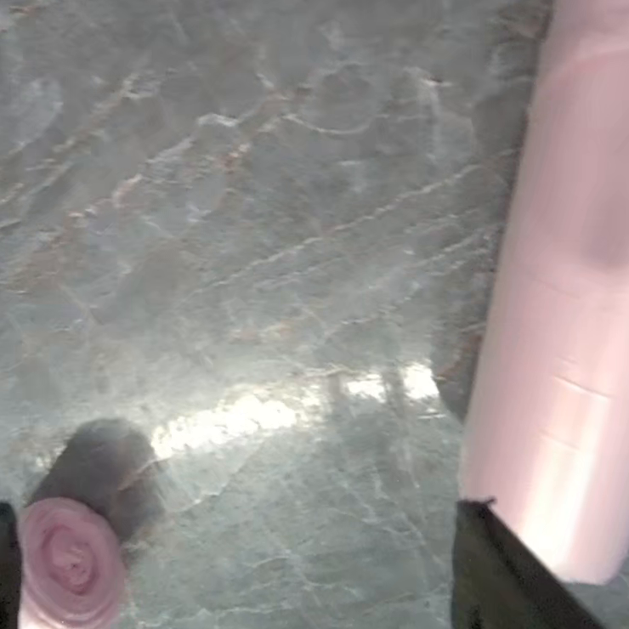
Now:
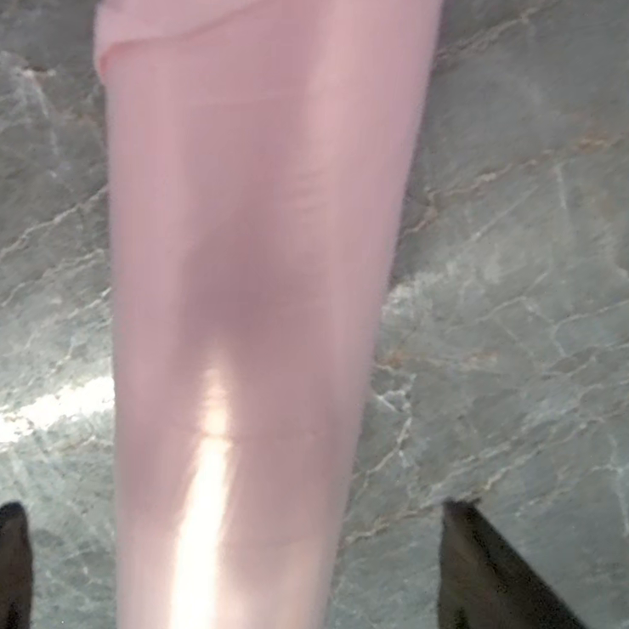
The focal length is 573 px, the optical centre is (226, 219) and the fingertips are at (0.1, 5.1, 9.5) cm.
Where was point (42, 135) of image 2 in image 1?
[429, 127]
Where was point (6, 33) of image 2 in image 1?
[421, 55]
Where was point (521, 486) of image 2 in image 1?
out of view
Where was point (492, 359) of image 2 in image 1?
out of view
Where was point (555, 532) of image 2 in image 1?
out of view
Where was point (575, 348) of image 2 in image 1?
out of view
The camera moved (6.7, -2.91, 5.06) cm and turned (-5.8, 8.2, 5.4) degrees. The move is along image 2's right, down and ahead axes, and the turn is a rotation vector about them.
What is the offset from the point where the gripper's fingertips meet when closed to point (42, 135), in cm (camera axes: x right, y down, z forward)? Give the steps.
Match in image 1: (429, 127)
Lens distortion: small
Without the rotation = (429, 127) rotated by (5.8, -8.2, -5.4) degrees = (332, 56)
Disparity in x = 332 - 42 = 290 px
Pixels from centre = 332 - 226 = 106 px
Depth = (focal length * move right - pixels from centre * move ahead) / disparity = (573 * 6.7 - 106 * 5.06) / 290 = (3839.1 - 536.36) / 290 = 3302.74 / 290 = 11.4 cm
Right of the camera ≈ -3.7 cm
Down from the camera ≈ -1.5 cm
From the fingertips = (right, down, depth) - fingertips = (-3.7, -1.5, 11.4) - (0.1, 5.1, 9.5) = (-3.8, -6.6, 1.9) cm
Between the fingers? no
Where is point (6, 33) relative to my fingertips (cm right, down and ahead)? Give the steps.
Match in image 1: (421, 55)
Lens distortion: small
Without the rotation = (421, 55) rotated by (5.8, -8.2, -5.4) degrees = (320, -17)
Disparity in x = 320 - 6 = 314 px
Pixels from centre = 320 - 226 = 94 px
Depth = (focal length * move right - pixels from centre * move ahead) / disparity = (573 * 6.7 - 94 * 5.06) / 314 = (3839.1 - 475.64) / 314 = 3363.46 / 314 = 10.7 cm
Right of the camera ≈ -4.1 cm
Down from the camera ≈ -3.2 cm
From the fingertips = (right, down, depth) - fingertips = (-4.1, -3.2, 10.7) - (0.1, 5.1, 9.5) = (-4.2, -8.3, 1.2) cm
Between the fingers? no
